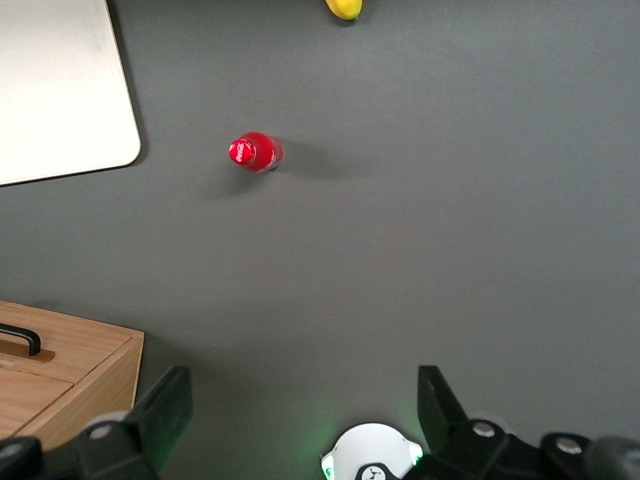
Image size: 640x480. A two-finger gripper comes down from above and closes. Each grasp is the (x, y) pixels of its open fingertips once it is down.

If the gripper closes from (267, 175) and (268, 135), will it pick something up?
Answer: No

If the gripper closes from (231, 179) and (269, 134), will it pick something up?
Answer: Yes

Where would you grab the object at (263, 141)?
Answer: [[250, 133], [252, 174]]

